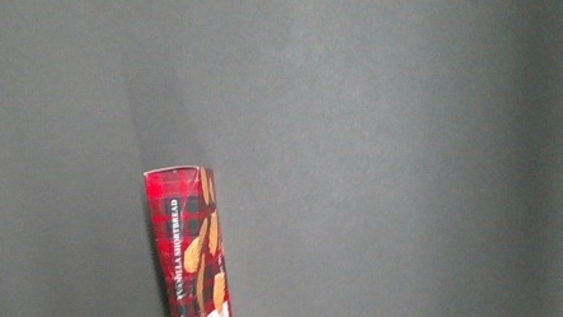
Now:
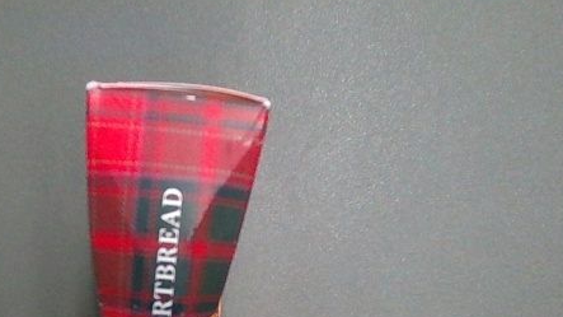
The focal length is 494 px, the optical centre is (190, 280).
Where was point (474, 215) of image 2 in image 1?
[341, 193]
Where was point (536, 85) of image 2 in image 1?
[361, 128]
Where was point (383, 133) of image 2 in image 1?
[291, 159]
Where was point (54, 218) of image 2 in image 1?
[138, 218]
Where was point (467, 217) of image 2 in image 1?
[338, 194]
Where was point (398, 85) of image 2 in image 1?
[295, 136]
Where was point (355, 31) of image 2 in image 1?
[271, 113]
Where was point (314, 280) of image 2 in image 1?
[267, 234]
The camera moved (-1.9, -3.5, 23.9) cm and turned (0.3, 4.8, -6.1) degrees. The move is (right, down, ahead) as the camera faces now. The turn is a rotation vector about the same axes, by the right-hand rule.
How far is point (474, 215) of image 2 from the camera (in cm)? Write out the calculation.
Same point in image 1: (341, 193)
Lens distortion: small
Corrected for the turn = (341, 193) rotated by (-0.3, -4.8, 6.1) degrees = (305, 212)
Shift in x = 305 - 474 = -169 px
Pixels from centre = 305 - 190 = 115 px
Depth = (focal length * move right - pixels from centre * move ahead) / shift = (494 * (-1.9) - 115 * 23.9) / (-169) = (-938.6 - 2748.5) / (-169) = -3687.1 / (-169) = 21.8 cm
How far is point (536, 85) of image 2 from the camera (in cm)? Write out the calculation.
Same point in image 1: (361, 128)
Lens distortion: small
Corrected for the turn = (361, 128) rotated by (-0.3, -4.8, 6.1) degrees = (330, 151)
Shift in x = 330 - 536 = -206 px
Pixels from centre = 330 - 190 = 140 px
Depth = (focal length * move right - pixels from centre * move ahead) / shift = (494 * (-1.9) - 140 * 23.9) / (-206) = (-938.6 - 3346) / (-206) = -4284.6 / (-206) = 20.8 cm
